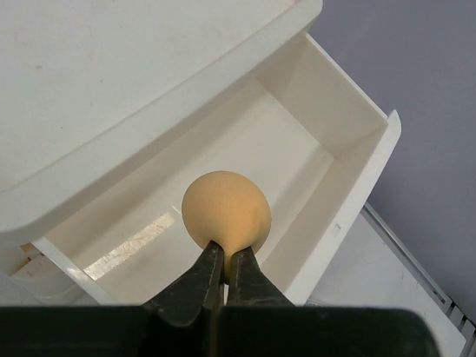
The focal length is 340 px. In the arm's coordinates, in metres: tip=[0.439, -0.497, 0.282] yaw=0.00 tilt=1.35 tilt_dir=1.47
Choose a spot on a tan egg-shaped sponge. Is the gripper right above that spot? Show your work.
Tan egg-shaped sponge: pixel (226, 208)
Spot straight below the gripper: (231, 250)
Error right in the image ≈ -0.008 m
Error up in the image ≈ 0.012 m
Image right, in the arm's axes = (cos(yaw), sin(yaw)) = (cos(0.00), sin(0.00)) = (1.000, 0.000)
Image up, in the arm's axes = (-sin(yaw), cos(yaw)) = (0.000, 1.000)
Move = error right * image right + error up * image up = -0.008 * (1.000, 0.000) + 0.012 * (0.000, 1.000) = (-0.008, 0.012) m
Goal = tip + move = (0.439, -0.497) + (-0.008, 0.012) = (0.431, -0.485) m
Distance to move = sqrt((-0.008)^2 + 0.012^2) = 0.014 m
Lined up (within 0.02 m)? 0.014 < 0.02, so yes
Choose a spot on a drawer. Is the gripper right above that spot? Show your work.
Drawer: pixel (297, 129)
Spot straight below the gripper: (231, 250)
Error right in the image ≈ 0.094 m
Error up in the image ≈ 0.156 m
Image right, in the arm's axes = (cos(yaw), sin(yaw)) = (cos(0.00), sin(0.00)) = (1.000, 0.000)
Image up, in the arm's axes = (-sin(yaw), cos(yaw)) = (0.000, 1.000)
Move = error right * image right + error up * image up = 0.094 * (1.000, 0.000) + 0.156 * (0.000, 1.000) = (0.094, 0.156) m
Goal = tip + move = (0.439, -0.497) + (0.094, 0.156) = (0.533, -0.341) m
Distance to move = sqrt(0.094^2 + 0.156^2) = 0.182 m
Lined up (within 0.02 m)? 0.182 >= 0.02, so no
